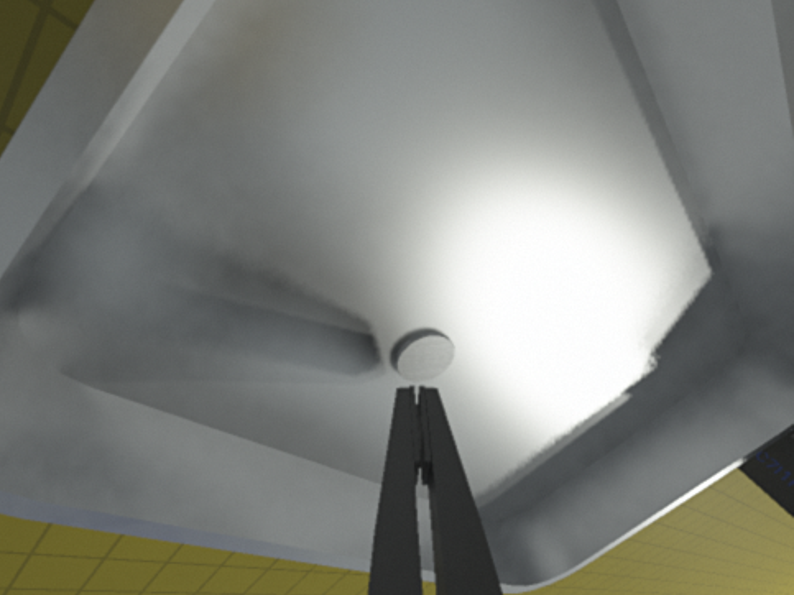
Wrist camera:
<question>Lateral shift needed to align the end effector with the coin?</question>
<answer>0.3 cm right.</answer>
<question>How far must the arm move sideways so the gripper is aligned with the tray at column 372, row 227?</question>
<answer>1.3 cm left.</answer>
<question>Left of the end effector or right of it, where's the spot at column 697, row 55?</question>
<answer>Right.</answer>
